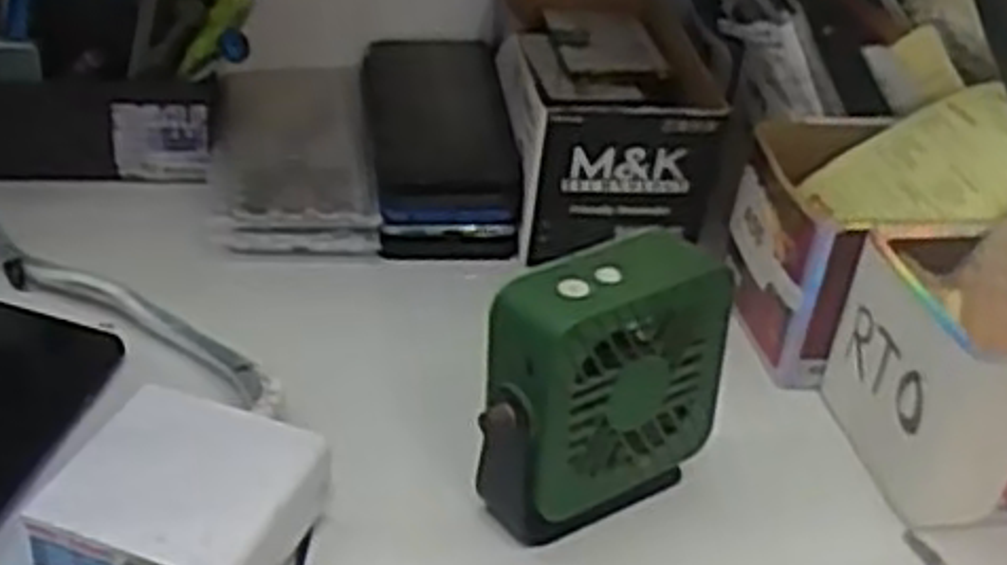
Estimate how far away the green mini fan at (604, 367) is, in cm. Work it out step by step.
Opposite edges: (604, 242), (604, 518)
Real span ≈ 11.2 cm
Span in pixels = 518 − 242 = 276 px
Focal length ≈ 1270 px
Depth = focal length × real span ÷ span in pixels = 1270 × 11.2 ÷ 276 = 51.5 cm
